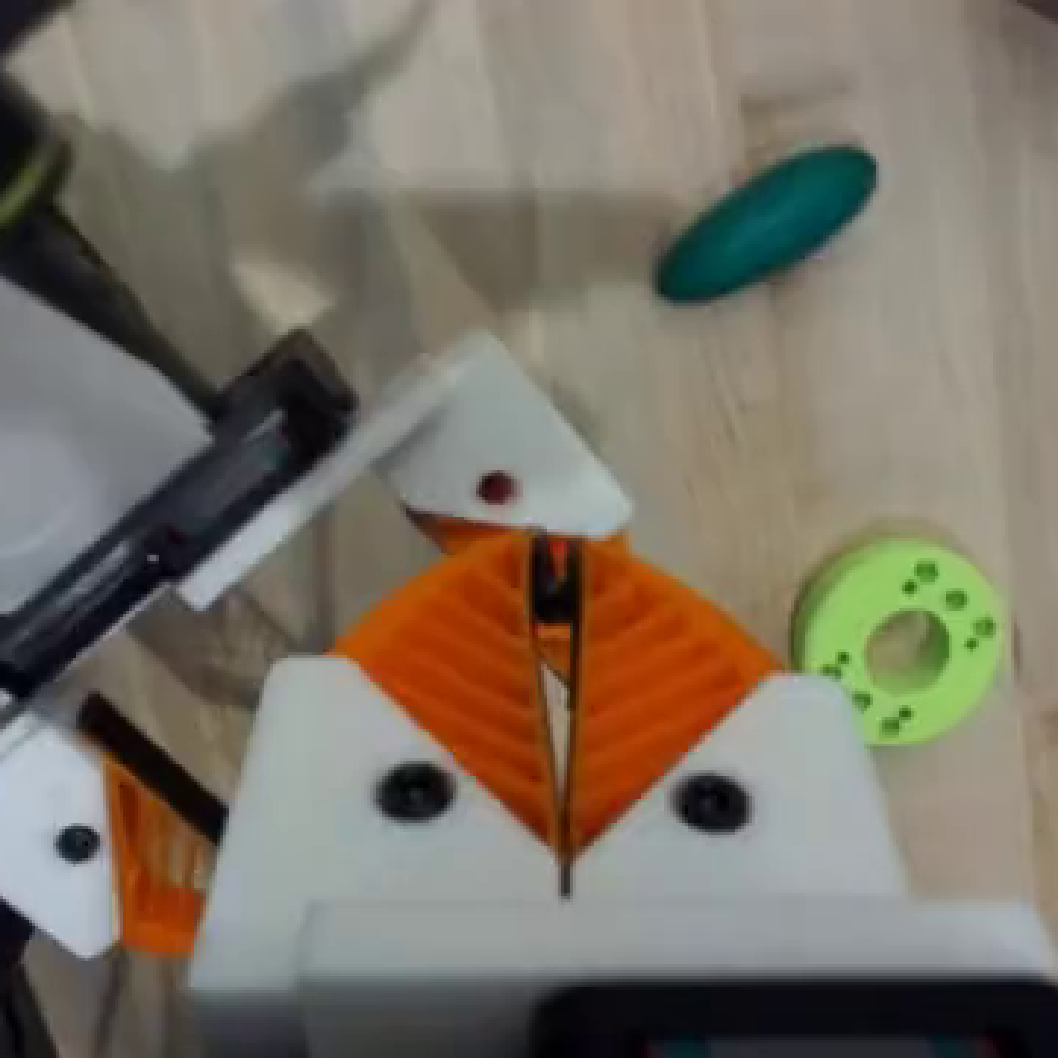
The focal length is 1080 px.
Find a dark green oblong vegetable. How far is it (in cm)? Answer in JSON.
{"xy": [765, 227], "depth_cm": 38.7}
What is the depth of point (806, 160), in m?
0.39
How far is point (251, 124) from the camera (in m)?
0.38
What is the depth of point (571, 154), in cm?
40.0
